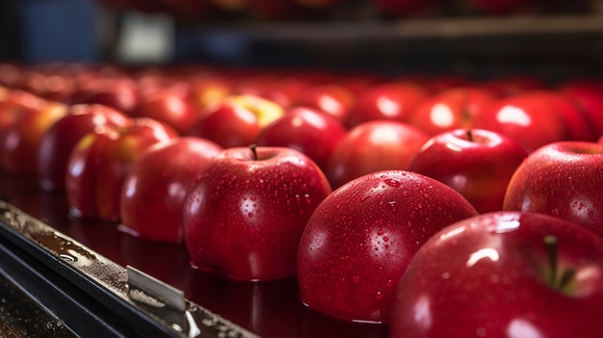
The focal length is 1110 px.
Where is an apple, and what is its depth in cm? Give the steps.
Location: (370, 242)
Edges: (304, 303), (435, 180)
Size in the image = sqrt((435 - 304)^2 + (303 - 180)^2) = 180 px
True size ≈ 7.7 cm
Distance = focal length * true size / size in the image = 1110 * 7.7 / 180 = 47.5 cm
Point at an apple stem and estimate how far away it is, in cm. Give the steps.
Location: (552, 256)
Edges: (550, 235), (554, 284)
Size in the image = sqrt((554 - 550)^2 + (284 - 235)^2) = 49 px
True size ≈ 1.7 cm
Distance = focal length * true size / size in the image = 1110 * 1.7 / 49 = 38.5 cm
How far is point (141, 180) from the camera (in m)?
0.64
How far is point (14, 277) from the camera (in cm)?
60.0
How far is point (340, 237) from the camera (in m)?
0.48
